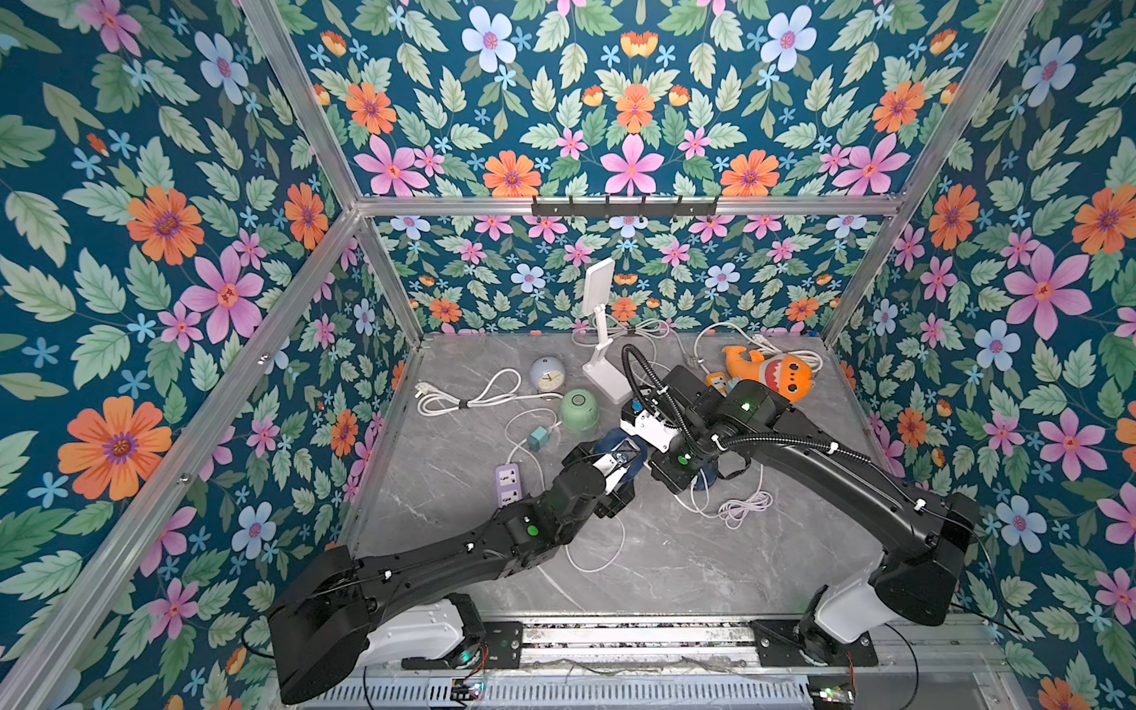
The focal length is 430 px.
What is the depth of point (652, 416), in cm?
64.4
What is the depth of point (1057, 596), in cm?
65.9
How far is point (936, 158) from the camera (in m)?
0.859
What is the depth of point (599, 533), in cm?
88.0
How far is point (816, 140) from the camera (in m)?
0.858
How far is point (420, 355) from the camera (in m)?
1.211
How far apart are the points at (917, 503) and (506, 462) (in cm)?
75.5
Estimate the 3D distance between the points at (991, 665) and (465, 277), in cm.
130.9
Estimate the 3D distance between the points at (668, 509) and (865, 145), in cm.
84.2
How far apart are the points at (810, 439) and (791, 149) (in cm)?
67.5
